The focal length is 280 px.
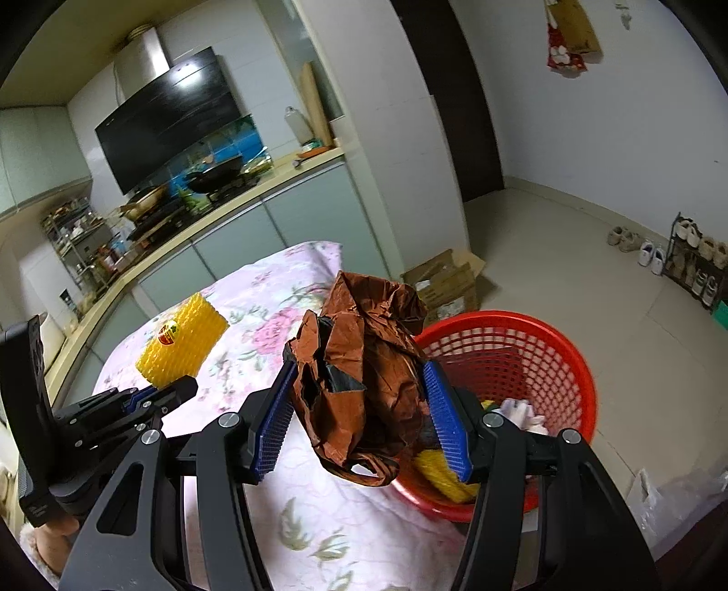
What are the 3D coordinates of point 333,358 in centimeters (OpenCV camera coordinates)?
(-1.1, 2.3, 10.8)

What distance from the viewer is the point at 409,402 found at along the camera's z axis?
10.7 centimetres

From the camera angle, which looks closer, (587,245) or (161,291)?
(161,291)

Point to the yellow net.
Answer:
(182, 343)

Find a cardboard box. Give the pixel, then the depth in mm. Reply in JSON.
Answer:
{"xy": [451, 282], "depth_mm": 1013}

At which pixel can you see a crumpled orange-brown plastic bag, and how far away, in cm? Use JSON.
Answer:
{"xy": [364, 363], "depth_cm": 11.2}

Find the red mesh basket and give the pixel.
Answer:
(523, 345)

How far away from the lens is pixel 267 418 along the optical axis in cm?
7.7

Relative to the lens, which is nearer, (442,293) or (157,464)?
(157,464)

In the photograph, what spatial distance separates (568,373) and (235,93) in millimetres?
1814

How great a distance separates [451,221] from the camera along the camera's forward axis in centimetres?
105.9

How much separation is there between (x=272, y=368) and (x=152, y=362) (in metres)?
0.15

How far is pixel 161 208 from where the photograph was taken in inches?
41.52

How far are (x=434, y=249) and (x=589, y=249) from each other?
3.115 feet

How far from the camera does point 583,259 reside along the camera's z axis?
3.617ft

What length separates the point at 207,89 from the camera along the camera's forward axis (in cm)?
101.1

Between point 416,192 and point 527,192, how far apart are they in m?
1.50

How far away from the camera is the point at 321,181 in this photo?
108.7cm

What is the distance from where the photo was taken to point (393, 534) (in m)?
0.14

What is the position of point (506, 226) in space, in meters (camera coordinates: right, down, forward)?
(0.918, -0.458, 1.571)

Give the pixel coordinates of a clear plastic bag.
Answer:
(660, 496)

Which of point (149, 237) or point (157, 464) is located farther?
point (149, 237)
